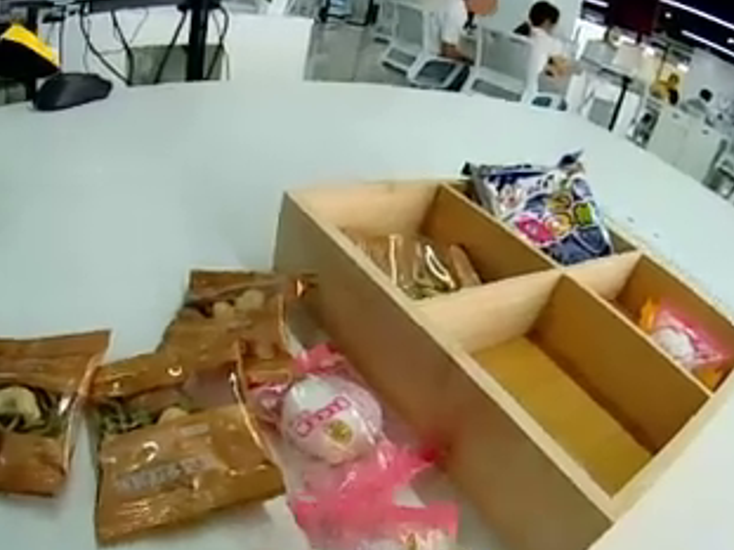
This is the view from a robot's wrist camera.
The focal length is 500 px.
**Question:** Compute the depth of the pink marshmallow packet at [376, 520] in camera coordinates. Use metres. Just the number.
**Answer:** 0.123

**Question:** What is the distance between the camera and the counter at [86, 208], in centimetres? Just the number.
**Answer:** 29.1

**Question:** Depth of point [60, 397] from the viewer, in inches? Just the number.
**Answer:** 5.9

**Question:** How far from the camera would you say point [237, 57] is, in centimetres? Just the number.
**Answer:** 185.5

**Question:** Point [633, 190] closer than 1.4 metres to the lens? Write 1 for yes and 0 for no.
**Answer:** 1

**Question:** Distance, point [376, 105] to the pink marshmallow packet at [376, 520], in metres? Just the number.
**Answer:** 0.611

